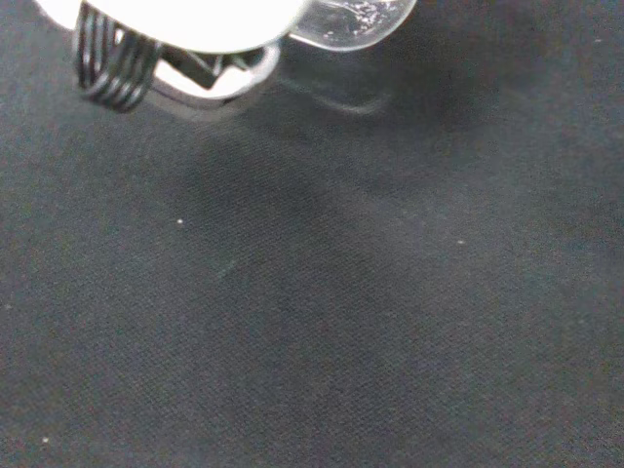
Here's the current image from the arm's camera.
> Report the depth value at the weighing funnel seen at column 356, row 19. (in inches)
Somewhere near 6.0 in.
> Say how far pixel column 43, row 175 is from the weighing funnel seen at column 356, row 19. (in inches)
Best guess: 3.4 in.
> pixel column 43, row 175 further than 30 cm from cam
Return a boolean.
false
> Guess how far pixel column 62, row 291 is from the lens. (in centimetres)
Approximately 12.7 cm.
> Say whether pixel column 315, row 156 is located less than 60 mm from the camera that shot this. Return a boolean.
false
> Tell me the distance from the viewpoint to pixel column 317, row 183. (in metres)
Maybe 0.138 m.
